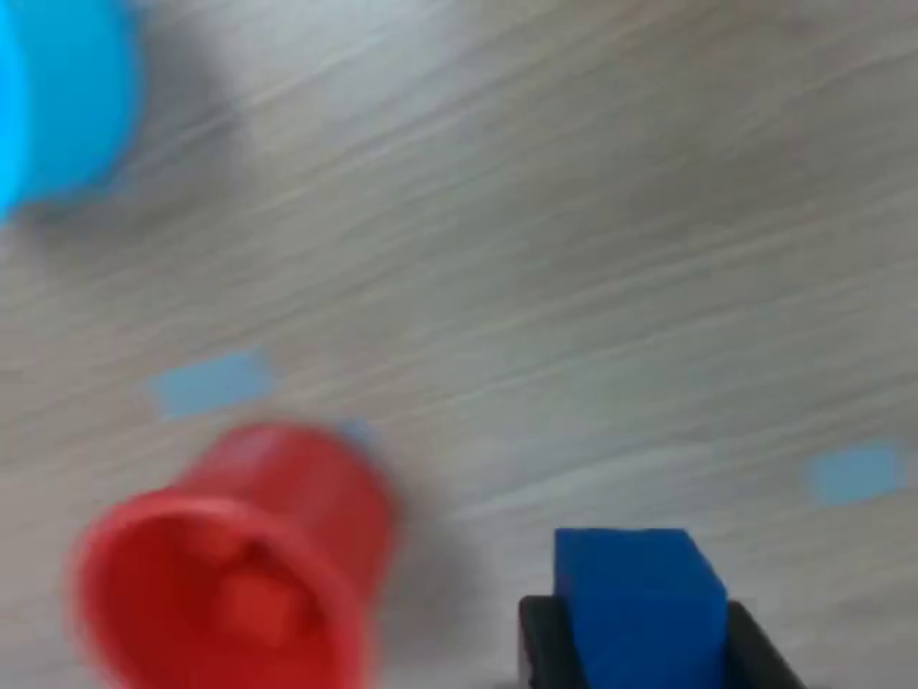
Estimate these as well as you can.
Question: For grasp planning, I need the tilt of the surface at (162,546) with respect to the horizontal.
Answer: ~90°

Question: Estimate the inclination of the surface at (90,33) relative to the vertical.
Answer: ~3°

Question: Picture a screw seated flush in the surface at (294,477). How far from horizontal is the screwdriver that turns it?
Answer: ~9°

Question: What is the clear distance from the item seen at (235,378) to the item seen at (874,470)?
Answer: ~0.185 m

